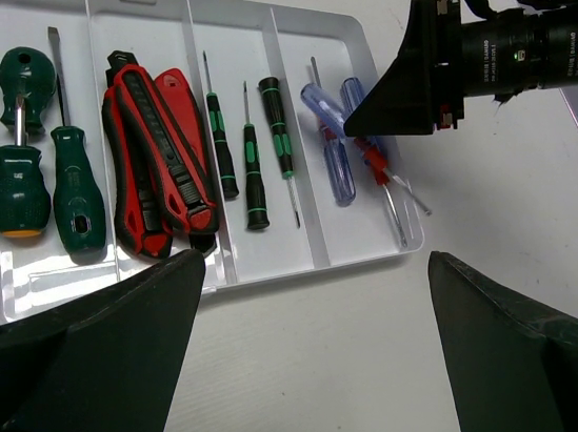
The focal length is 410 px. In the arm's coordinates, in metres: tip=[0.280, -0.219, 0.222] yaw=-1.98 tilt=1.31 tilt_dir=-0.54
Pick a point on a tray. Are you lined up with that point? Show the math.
Tray: at (254, 41)
Spot straight below the gripper: (203, 326)
Gap right in the image ≈ 0.013 m
Gap up in the image ≈ 0.282 m
Image right, in the arm's axes = (cos(yaw), sin(yaw)) = (cos(-1.98), sin(-1.98)) = (-0.398, -0.917)
Image up, in the arm's axes = (-sin(yaw), cos(yaw)) = (0.917, -0.398)
Move = gap right × image right + gap up × image up = 0.013 × (-0.398, -0.917) + 0.282 × (0.917, -0.398) = (0.253, -0.124) m
Target = tip + move = (0.280, -0.219) + (0.253, -0.124) = (0.533, -0.343) m
Distance to move = √(0.253² + (-0.124)²) = 0.282 m
Lined up (within 0.02 m)? 0.282 ≥ 0.02, so no
